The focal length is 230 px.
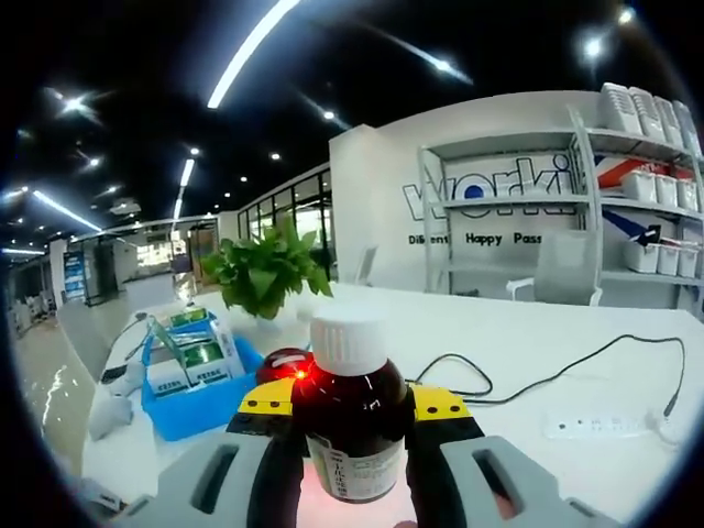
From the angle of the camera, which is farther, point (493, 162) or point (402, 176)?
point (402, 176)

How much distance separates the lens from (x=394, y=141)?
2.662 meters

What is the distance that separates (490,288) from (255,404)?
96.50 inches

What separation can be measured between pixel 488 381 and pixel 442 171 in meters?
2.456

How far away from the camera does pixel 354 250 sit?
123.48 inches

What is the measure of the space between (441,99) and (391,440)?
308.5 cm

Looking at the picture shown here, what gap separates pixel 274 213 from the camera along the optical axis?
560.0cm

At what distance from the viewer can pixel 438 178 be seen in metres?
2.329

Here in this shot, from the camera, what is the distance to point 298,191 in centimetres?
488.2

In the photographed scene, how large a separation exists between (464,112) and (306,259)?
8.373ft

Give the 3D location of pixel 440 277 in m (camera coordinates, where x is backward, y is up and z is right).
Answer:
(-2.417, -0.065, 0.852)

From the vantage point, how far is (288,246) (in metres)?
0.606

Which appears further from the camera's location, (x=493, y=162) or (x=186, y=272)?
(x=186, y=272)

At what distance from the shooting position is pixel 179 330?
1.486 feet

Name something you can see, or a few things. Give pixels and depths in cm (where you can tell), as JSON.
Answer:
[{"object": "brown medicine bottle", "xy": [352, 424], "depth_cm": 7.2}, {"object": "white power strip", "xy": [600, 420]}, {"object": "potted green plant", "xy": [264, 270], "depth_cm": 54.7}, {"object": "black cable", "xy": [524, 389]}]

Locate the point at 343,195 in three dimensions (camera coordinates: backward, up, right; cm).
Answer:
(-311.8, 106.3, -24.6)

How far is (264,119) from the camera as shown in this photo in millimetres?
2530

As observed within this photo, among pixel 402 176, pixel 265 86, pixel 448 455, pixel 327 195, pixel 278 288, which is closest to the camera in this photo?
pixel 448 455
